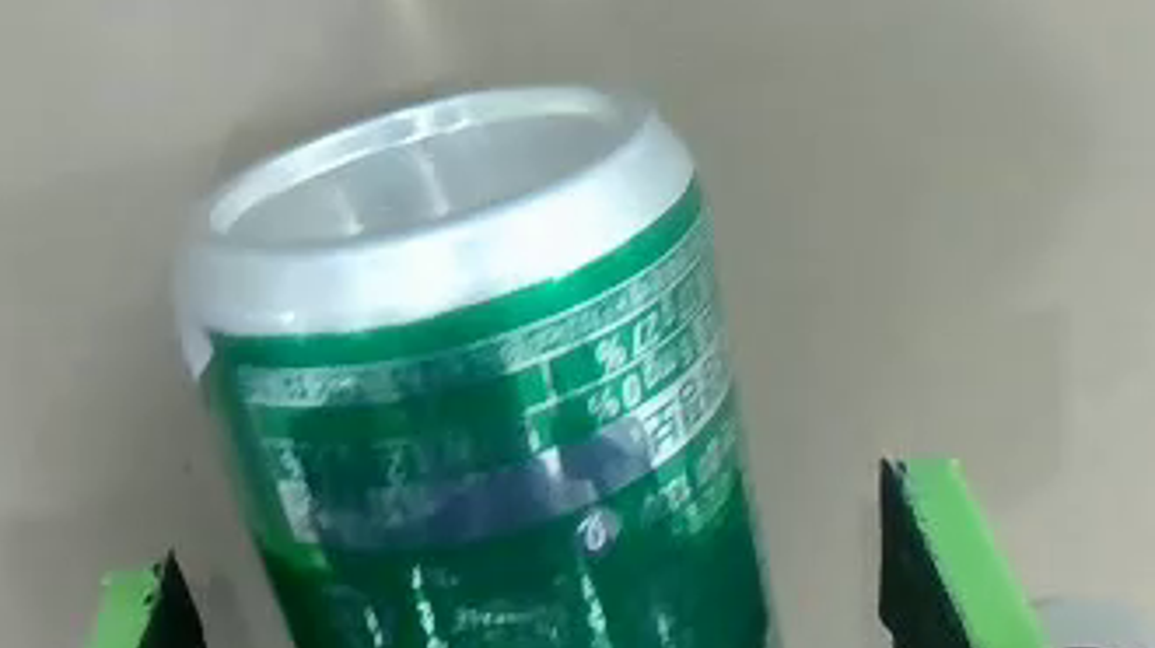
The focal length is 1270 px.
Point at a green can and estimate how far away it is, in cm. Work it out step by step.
Pixel: (509, 523)
Edge pixels: (268, 580), (751, 500)
Apparent size = √((751 − 268)² + (580 − 500)²) = 490 px
True size ≈ 4.8 cm
Depth = focal length × true size ÷ apparent size = 1270 × 4.8 ÷ 490 = 12.4 cm
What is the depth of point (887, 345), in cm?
16.6
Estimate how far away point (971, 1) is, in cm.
15.6
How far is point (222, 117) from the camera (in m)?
0.150
